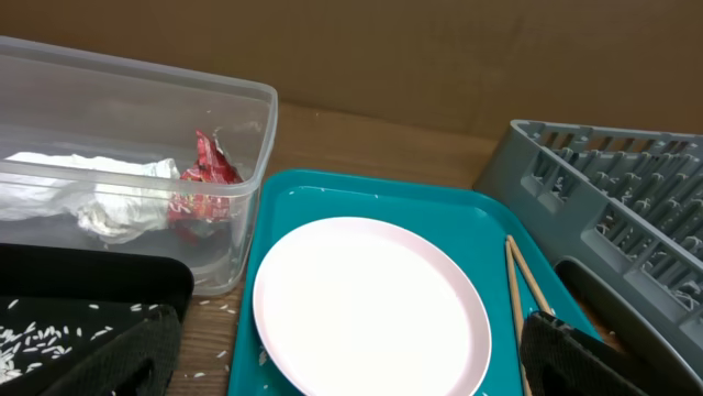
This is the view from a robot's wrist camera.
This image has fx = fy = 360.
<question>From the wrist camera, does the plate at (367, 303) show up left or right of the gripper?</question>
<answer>right</answer>
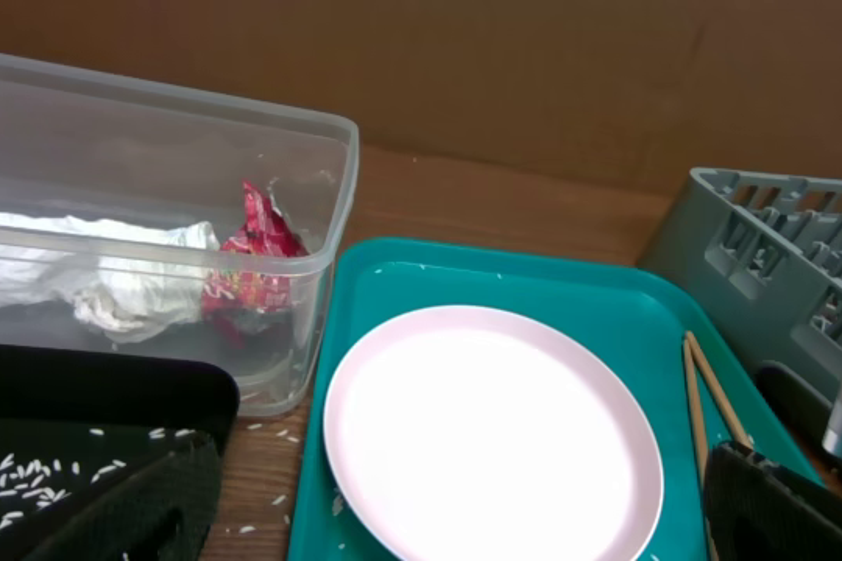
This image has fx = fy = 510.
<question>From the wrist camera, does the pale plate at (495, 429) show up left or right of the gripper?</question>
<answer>right</answer>
